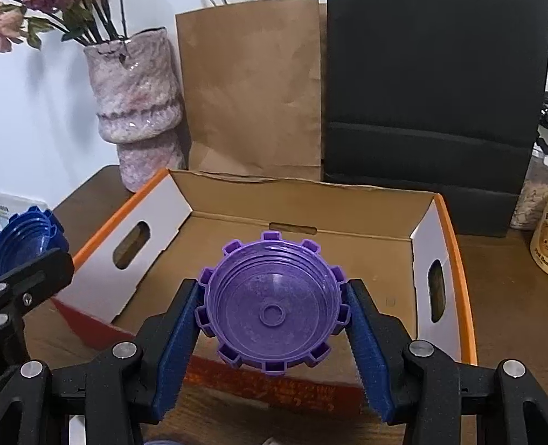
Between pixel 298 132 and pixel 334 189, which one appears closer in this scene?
pixel 334 189

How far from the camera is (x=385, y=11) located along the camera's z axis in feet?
0.864

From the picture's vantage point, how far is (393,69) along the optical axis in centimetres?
29.6

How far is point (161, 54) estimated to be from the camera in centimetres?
38.3

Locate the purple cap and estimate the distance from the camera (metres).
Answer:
(272, 308), 0.115 metres

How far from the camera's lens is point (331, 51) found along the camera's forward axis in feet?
0.993

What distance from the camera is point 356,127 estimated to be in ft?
1.125

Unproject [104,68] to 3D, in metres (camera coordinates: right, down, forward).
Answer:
(-0.220, -0.195, 0.353)

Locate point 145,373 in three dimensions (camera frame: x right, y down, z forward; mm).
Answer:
(-30, 36, 68)

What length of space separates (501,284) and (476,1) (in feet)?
0.983

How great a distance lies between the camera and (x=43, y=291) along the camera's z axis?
114 millimetres

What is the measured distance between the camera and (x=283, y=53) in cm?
35.7

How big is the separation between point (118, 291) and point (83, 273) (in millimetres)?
46

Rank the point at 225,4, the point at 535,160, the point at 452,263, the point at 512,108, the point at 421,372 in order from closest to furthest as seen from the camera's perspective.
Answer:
the point at 421,372 → the point at 452,263 → the point at 512,108 → the point at 535,160 → the point at 225,4

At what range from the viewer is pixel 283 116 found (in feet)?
1.300

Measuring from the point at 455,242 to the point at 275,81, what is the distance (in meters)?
0.274

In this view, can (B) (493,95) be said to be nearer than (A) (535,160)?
Yes
